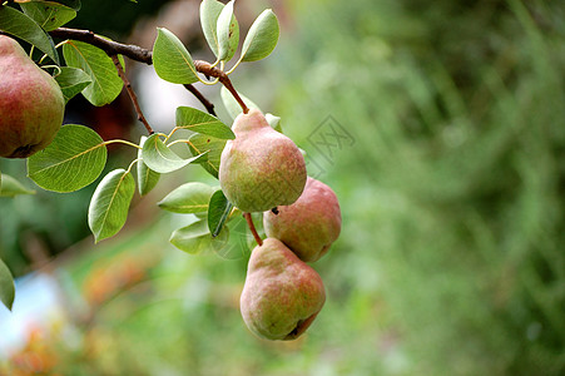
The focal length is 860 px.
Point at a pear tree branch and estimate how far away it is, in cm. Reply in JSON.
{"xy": [147, 58], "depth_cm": 67.8}
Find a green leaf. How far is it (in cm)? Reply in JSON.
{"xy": [69, 159], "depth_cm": 69.2}
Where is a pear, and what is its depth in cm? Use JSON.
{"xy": [261, 166], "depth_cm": 66.3}
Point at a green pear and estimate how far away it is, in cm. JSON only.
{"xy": [279, 292], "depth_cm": 72.1}
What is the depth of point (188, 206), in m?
0.77
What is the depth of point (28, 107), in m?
0.59
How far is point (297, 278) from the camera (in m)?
0.72
